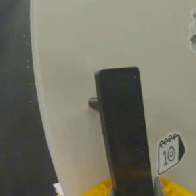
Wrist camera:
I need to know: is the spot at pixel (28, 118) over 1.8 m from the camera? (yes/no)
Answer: No
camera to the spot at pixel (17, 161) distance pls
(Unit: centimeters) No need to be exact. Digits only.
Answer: 113
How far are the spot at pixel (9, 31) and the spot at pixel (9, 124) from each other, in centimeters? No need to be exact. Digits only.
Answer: 61
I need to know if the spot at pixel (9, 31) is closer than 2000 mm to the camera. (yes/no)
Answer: Yes
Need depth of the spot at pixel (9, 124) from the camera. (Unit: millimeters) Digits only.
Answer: 1135
